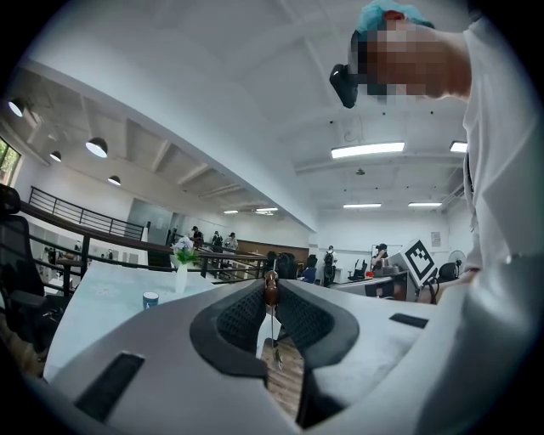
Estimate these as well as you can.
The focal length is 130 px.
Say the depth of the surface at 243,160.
approx. 204 cm

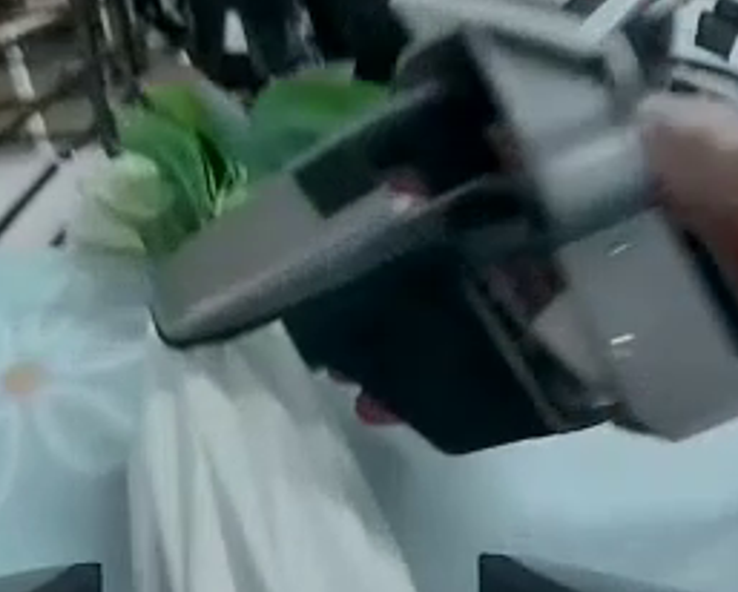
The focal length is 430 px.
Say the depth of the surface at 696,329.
approx. 11 cm

